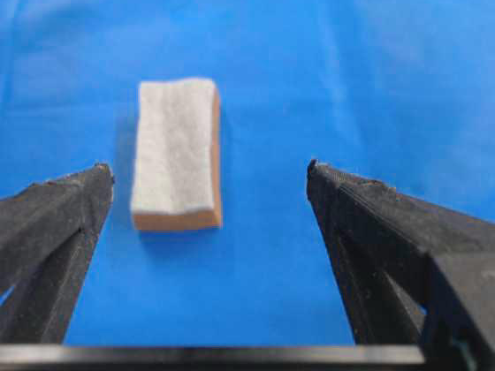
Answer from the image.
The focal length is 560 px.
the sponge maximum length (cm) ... 10.7
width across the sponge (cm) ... 5.6
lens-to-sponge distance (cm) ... 36.0
